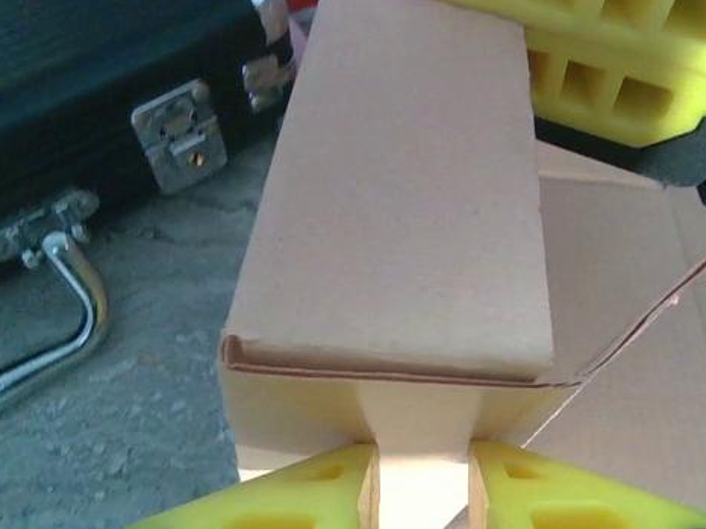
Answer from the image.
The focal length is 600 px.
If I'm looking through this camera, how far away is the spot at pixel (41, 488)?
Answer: 7.1 inches.
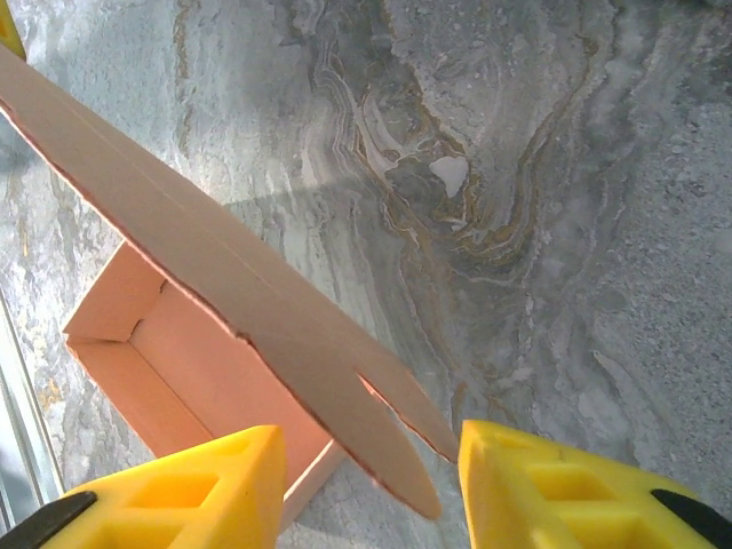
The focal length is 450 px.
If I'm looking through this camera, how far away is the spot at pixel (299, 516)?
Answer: 8.9 inches.
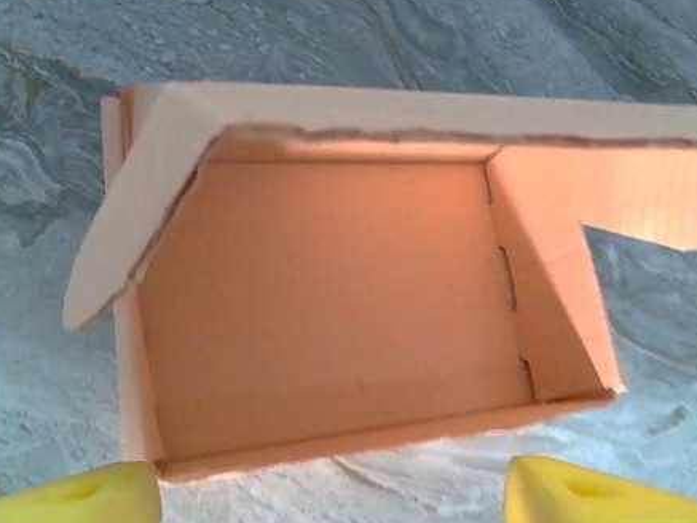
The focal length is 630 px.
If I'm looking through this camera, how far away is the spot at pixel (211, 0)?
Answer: 9.5 inches.
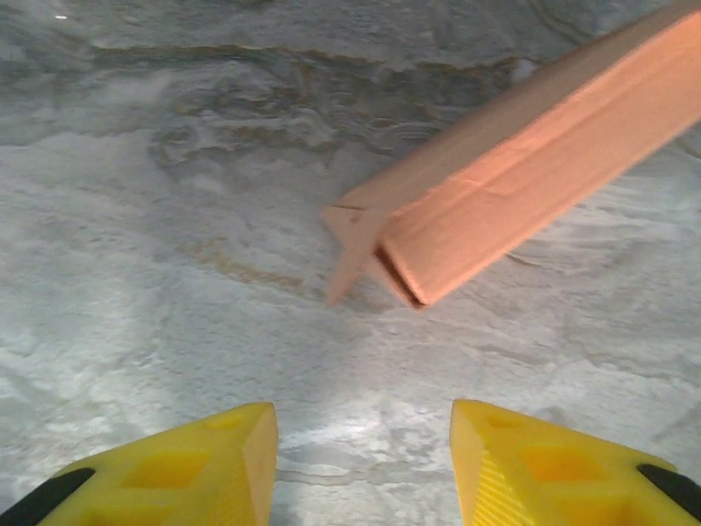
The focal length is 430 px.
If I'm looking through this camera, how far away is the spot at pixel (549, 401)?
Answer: 10.4 inches.
